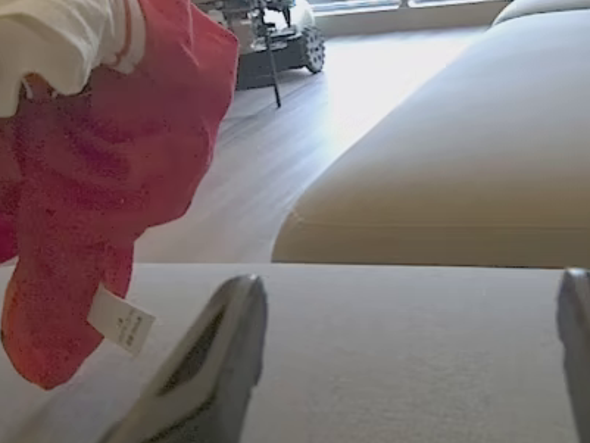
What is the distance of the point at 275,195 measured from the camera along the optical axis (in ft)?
6.190

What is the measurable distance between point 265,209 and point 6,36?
1516 mm

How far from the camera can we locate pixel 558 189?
24.91 inches

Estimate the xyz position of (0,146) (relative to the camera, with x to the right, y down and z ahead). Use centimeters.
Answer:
(-12.3, -3.2, 32.9)

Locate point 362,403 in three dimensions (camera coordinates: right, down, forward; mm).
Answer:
(32, 85, 336)

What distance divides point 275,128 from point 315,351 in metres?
2.134

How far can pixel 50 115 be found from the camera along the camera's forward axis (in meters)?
0.335

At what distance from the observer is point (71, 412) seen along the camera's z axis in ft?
1.269

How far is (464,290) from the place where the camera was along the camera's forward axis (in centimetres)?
42.6

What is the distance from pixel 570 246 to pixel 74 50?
462 millimetres

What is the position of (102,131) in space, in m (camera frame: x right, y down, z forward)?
(-0.084, -0.039, 0.337)

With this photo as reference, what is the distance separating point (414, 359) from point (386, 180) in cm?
38.6

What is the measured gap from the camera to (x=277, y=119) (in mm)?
2601

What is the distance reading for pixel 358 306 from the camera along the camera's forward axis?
43.3 cm

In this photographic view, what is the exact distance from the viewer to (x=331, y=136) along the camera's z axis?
90.75 inches

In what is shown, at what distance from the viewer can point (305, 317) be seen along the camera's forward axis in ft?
1.413

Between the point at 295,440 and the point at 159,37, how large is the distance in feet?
0.609
